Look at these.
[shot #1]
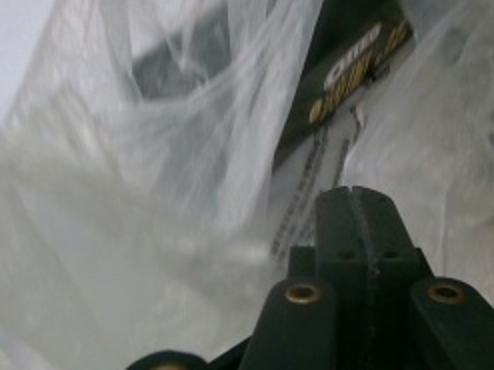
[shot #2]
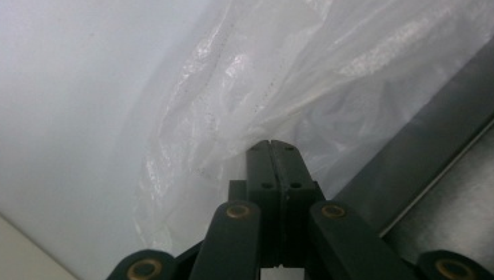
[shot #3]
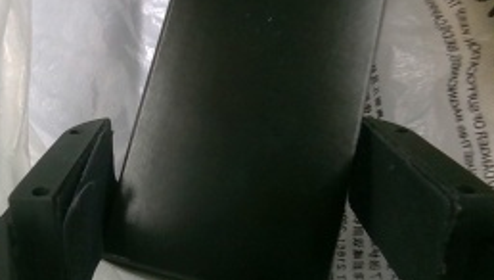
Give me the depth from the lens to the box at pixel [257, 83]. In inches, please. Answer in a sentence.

It's roughly 3.4 in from the lens.

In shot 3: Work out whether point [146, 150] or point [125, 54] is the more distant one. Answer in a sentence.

That's point [125, 54].

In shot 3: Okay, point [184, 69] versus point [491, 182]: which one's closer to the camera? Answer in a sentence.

Point [184, 69] sits closer.

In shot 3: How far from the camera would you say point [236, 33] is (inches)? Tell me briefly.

About 3.5 in.

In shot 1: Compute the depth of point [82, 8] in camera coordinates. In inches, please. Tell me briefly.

Roughly 10.1 in from the viewpoint.

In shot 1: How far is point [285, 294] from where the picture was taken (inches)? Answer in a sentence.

I'd say 2.8 in.

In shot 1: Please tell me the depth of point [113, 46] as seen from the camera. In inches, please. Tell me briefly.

9.1 in, roughly.

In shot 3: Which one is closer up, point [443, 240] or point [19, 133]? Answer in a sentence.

Point [443, 240] is closest.

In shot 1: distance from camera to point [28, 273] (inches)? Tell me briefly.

7.2 in or so.

